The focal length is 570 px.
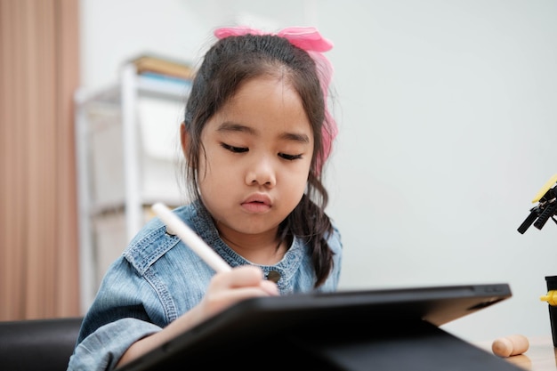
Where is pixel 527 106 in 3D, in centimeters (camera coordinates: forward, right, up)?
(84, 37, 12)

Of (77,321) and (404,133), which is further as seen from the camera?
(404,133)

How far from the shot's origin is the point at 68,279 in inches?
72.7

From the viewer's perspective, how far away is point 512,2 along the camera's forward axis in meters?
0.91

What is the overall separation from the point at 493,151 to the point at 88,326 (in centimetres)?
69

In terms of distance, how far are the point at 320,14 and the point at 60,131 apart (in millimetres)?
916

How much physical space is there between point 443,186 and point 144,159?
0.96m

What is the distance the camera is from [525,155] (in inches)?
33.0

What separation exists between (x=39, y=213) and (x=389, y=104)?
1.15 meters

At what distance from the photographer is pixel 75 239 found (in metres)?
1.89

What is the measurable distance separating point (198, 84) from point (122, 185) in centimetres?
106

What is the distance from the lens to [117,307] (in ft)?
1.86

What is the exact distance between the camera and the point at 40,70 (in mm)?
1836

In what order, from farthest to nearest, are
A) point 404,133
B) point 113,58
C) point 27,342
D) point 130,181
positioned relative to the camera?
point 113,58 > point 130,181 > point 404,133 > point 27,342

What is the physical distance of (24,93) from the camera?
5.89ft

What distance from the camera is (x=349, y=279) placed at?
148 cm

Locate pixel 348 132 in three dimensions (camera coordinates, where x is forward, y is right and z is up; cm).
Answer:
(144, 18, 13)

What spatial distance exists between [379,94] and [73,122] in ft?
3.53

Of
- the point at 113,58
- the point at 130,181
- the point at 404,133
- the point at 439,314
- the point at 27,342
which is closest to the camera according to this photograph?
the point at 439,314

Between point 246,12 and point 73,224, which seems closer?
point 73,224

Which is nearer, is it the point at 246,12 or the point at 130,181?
the point at 130,181

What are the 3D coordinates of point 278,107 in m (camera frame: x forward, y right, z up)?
(0.67, 0.00, 0.09)

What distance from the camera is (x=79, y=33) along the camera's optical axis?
6.52 ft
